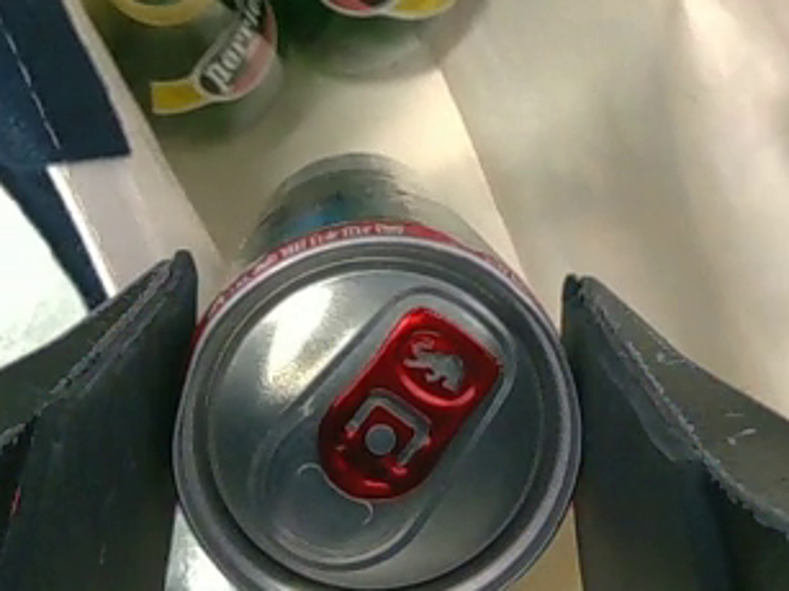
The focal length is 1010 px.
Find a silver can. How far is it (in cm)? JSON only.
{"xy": [376, 432], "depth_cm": 12.4}
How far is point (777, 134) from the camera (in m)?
0.245
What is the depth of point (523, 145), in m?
0.397
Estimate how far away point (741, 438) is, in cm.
8.6
